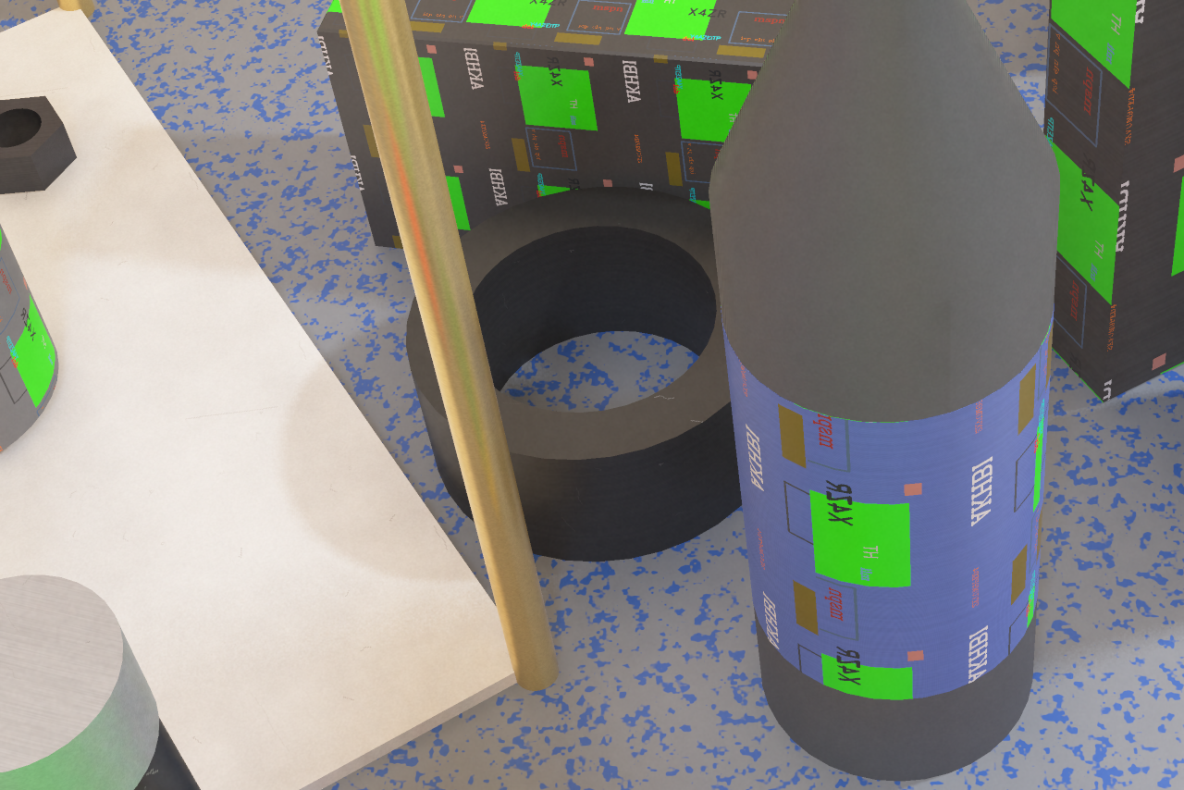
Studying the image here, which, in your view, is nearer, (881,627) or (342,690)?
(881,627)

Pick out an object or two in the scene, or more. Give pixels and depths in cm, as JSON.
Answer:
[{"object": "nut", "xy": [31, 145], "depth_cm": 77.6}]

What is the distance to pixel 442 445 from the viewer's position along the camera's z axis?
0.65 metres

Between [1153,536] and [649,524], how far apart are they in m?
0.15

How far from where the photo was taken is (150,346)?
72.7 cm

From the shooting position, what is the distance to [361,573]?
2.145 ft

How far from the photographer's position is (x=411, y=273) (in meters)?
0.50

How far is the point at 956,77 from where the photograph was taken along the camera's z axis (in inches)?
17.19

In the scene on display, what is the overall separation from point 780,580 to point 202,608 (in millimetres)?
195

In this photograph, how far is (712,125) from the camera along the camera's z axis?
66.9 centimetres

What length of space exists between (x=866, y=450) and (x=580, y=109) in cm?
22.5

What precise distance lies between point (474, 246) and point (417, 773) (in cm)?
16.6

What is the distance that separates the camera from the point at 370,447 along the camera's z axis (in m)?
0.69

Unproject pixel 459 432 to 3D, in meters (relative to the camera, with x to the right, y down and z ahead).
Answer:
(-0.033, 0.009, 0.541)

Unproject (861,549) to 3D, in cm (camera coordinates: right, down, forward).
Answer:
(6.3, 3.6, 51.6)

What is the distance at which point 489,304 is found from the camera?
0.68 meters

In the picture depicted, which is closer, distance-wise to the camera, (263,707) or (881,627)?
(881,627)

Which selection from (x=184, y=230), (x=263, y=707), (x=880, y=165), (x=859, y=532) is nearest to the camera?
(x=880, y=165)
